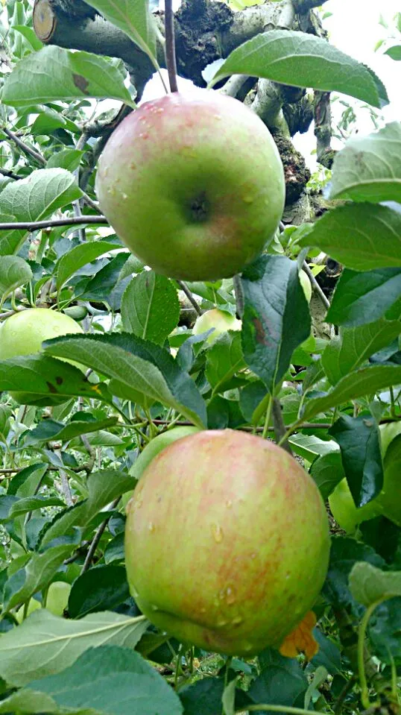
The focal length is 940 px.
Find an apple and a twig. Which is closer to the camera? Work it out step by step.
Apple: pixel (226, 541), depth ≈ 33.3 cm
Twig: pixel (98, 537), depth ≈ 53.2 cm
Depths: 33.3 < 53.2
Answer: apple
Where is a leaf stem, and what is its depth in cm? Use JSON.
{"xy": [361, 653], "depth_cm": 37.1}
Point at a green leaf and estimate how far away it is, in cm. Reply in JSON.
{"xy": [304, 65], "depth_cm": 39.4}
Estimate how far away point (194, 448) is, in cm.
35.8
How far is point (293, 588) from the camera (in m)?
0.341
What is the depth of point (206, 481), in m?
0.345
